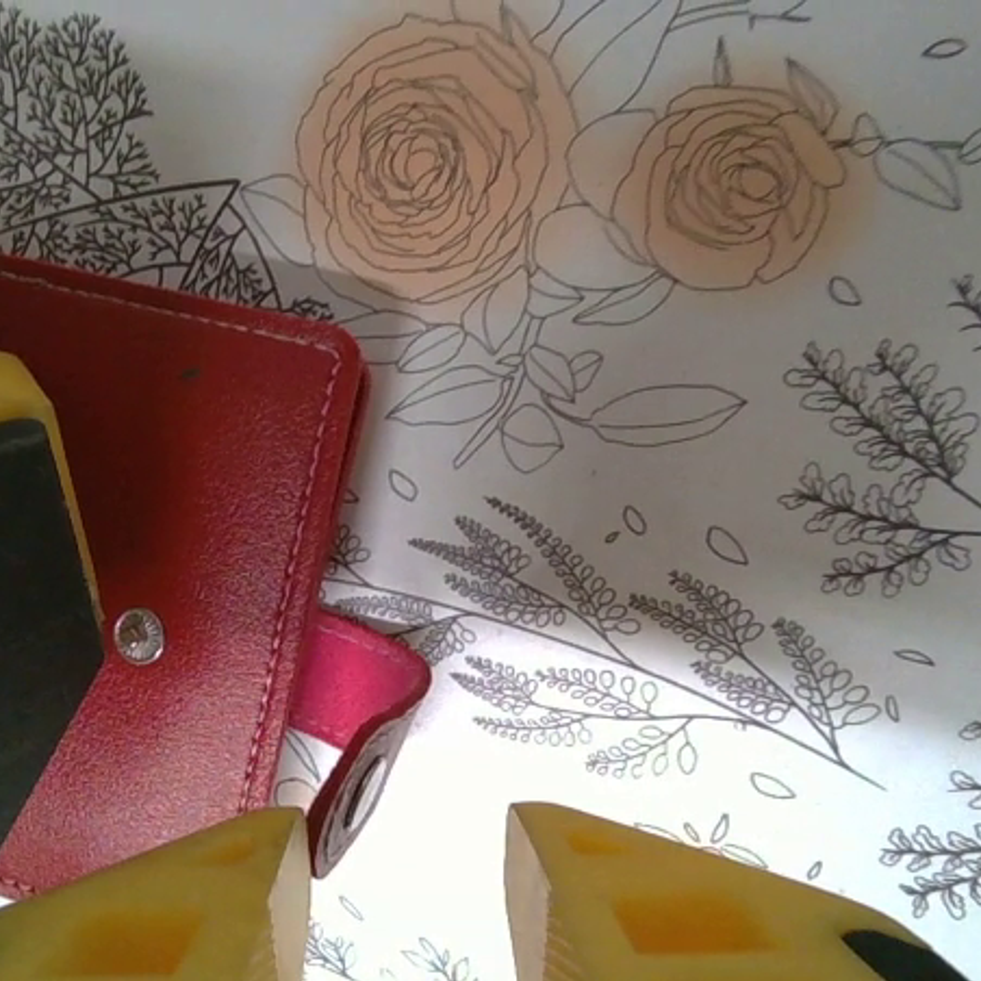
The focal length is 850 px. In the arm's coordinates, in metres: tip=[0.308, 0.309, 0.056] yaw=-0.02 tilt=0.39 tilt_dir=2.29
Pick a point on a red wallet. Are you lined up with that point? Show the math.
Red wallet: pixel (209, 413)
Going straight down, the gripper lands at: (476, 706)
Offset right in the picture ≈ -0.036 m
Offset up in the picture ≈ 0.046 m
Picture right, in the arm's axes = (cos(yaw), sin(yaw)) = (cos(-0.02), sin(-0.02)) = (1.000, -0.020)
Picture up, in the arm's axes = (-sin(yaw), cos(yaw)) = (0.020, 1.000)
Move = offset right × picture right + offset up × picture up = -0.036 × (1.000, -0.020) + 0.046 × (0.020, 1.000) = (-0.035, 0.047) m
Goal = tip + move = (0.308, 0.309) + (-0.035, 0.047) = (0.273, 0.356) m
Distance to move = √((-0.035)² + 0.047²) = 0.059 m
Lined up (within 0.02 m)? 0.059 ≥ 0.02, so no
